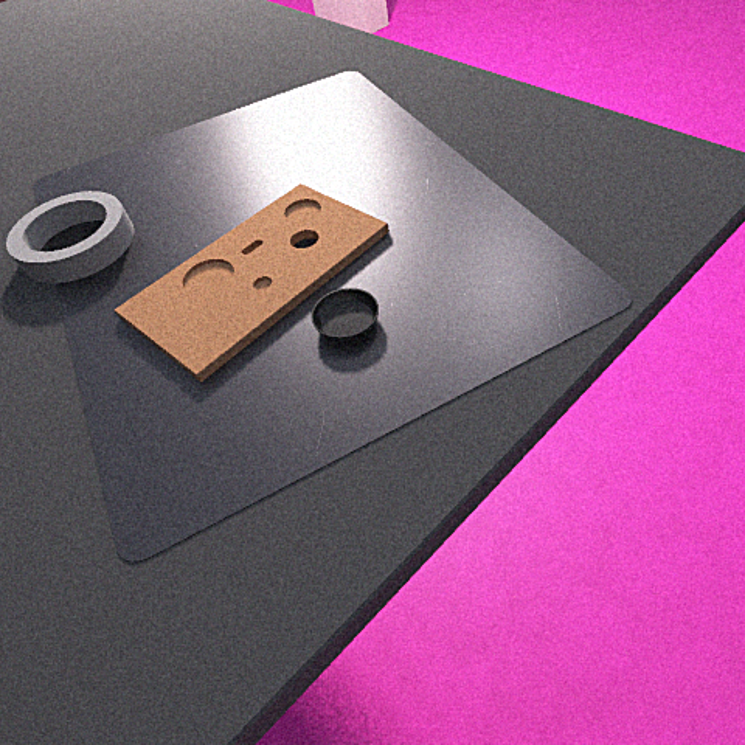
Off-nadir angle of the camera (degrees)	40
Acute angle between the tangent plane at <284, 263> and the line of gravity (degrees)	90
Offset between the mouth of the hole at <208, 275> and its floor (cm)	0.4
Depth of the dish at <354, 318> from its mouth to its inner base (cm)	0.9
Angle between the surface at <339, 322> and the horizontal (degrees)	0
